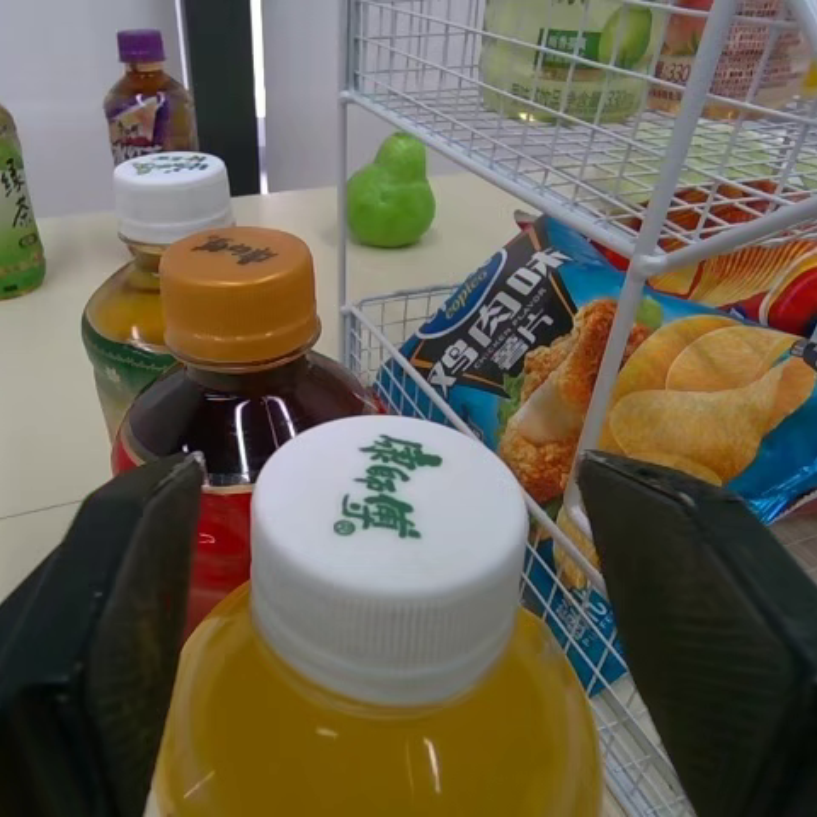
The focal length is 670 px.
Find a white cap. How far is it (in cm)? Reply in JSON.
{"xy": [388, 519], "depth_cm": 7.0}
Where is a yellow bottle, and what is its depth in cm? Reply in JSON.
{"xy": [377, 679], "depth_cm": 6.7}
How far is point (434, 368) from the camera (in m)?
0.274
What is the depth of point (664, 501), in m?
0.079
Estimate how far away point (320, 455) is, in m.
0.080
